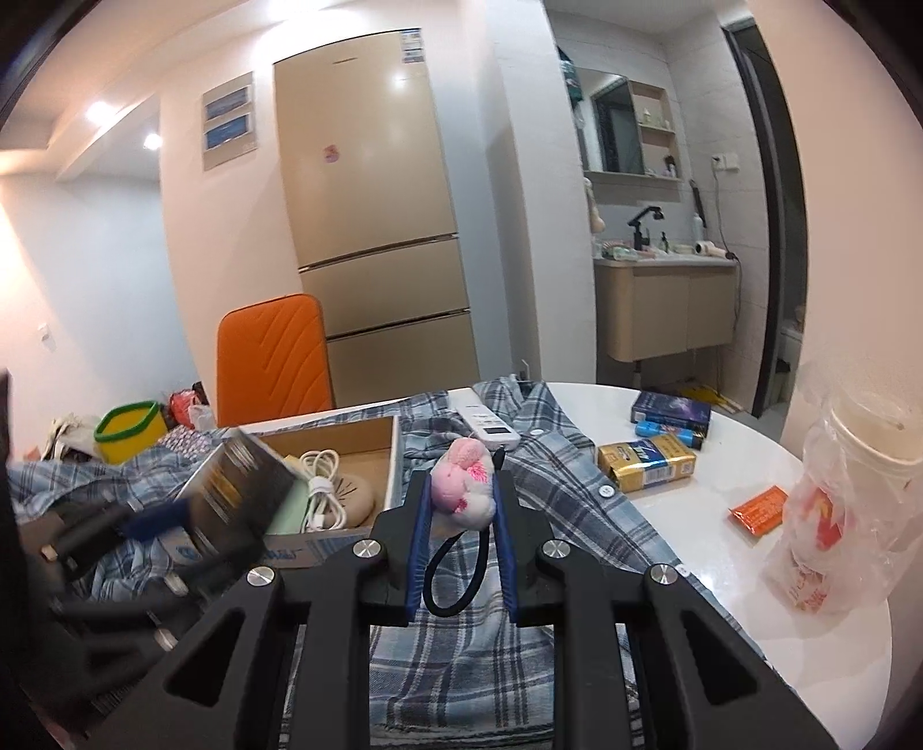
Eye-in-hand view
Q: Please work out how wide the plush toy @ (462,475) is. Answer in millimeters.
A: about 20 millimeters
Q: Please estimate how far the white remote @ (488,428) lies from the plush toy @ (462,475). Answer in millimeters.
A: about 244 millimeters
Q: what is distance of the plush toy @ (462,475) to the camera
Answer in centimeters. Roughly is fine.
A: about 12 centimeters
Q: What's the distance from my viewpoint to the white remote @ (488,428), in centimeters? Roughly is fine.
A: about 36 centimeters
